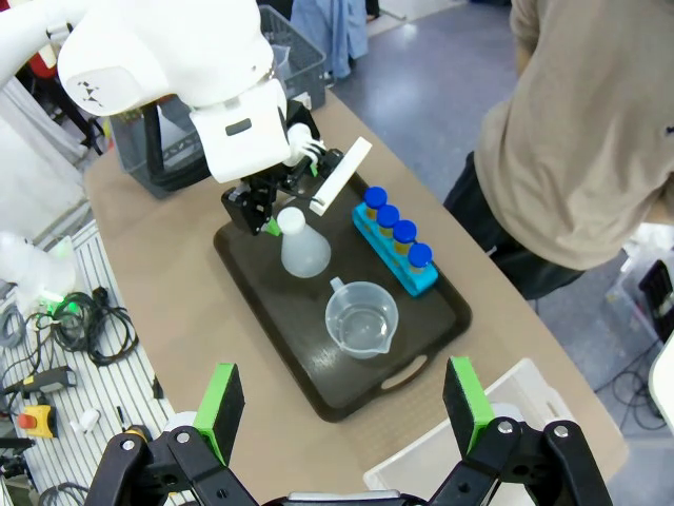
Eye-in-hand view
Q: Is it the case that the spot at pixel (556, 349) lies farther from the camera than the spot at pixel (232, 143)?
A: yes
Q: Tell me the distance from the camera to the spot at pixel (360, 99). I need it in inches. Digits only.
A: 77.4
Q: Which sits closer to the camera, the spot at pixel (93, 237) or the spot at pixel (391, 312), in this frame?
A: spot at pixel (391, 312)
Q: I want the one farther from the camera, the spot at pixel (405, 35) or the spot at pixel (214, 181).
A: spot at pixel (405, 35)
